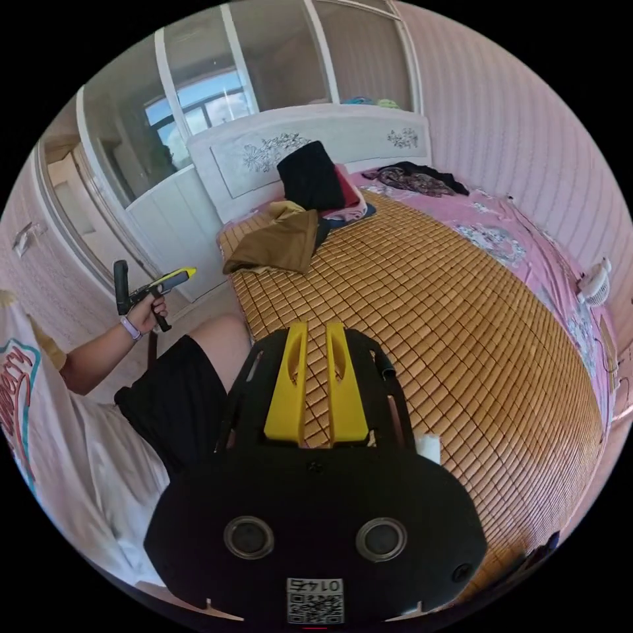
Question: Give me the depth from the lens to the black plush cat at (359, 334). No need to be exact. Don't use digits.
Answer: Not in the image

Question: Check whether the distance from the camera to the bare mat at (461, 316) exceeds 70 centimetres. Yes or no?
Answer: No

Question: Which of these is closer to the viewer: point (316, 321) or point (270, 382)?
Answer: Point (270, 382)

